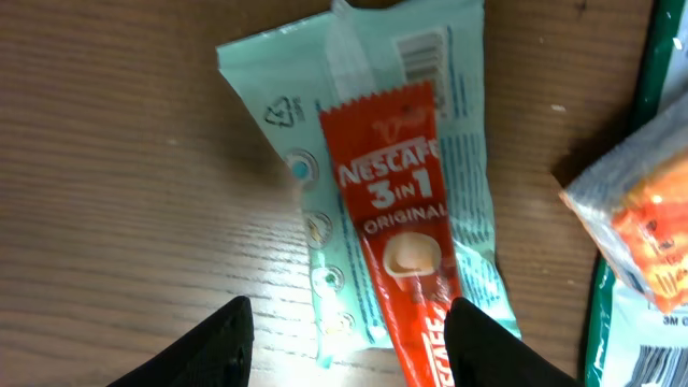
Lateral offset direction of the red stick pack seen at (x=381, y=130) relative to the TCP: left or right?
Right.
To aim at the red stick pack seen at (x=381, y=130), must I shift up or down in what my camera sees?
Up.
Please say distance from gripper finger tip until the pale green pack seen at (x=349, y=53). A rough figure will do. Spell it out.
Eight centimetres.
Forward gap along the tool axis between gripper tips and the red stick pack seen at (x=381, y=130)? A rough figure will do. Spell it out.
Three centimetres.
